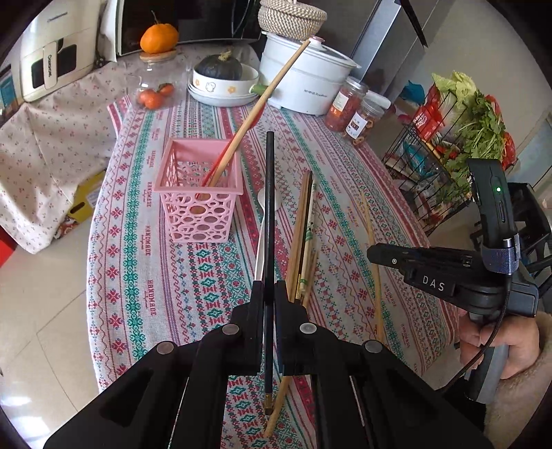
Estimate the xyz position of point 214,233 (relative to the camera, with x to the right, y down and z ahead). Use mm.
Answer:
(-63, 0, 238)

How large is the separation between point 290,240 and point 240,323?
8.20 inches

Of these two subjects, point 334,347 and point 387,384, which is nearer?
point 387,384

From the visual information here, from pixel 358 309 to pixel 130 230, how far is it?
31.7cm

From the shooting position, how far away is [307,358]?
66mm

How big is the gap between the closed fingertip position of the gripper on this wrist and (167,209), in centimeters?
12.6

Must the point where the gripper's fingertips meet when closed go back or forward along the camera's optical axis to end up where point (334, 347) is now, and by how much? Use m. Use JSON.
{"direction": "back", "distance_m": 0.065}

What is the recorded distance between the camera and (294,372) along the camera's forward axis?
0.065 m

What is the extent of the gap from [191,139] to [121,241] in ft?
0.500

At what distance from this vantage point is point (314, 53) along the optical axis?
1.032 feet

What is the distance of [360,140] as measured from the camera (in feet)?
1.491

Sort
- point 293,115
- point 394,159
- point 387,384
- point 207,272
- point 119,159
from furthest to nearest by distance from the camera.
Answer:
point 394,159 → point 293,115 → point 119,159 → point 207,272 → point 387,384

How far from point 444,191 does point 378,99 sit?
345 millimetres

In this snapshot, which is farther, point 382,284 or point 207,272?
point 382,284

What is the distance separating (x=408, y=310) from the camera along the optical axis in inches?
10.52

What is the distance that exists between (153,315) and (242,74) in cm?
48.7

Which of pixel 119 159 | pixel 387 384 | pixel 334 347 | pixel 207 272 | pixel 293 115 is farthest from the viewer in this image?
pixel 293 115

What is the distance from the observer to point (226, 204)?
193 mm

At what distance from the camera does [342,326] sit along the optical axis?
0.784ft

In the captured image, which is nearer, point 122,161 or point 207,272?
point 207,272

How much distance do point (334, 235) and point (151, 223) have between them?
0.261 metres

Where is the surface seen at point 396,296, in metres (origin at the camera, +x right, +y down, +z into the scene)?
(0.197, 0.098, 0.278)

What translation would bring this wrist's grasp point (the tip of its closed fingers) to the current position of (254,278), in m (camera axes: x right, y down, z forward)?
(-0.017, 0.017, 0.111)

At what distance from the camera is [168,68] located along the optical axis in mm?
310

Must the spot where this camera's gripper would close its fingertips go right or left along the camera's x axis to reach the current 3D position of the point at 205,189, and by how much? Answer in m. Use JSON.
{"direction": "left", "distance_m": 0.054}

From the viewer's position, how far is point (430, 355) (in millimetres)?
231

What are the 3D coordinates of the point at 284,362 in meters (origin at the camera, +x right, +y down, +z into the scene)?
(0.005, 0.045, 0.064)
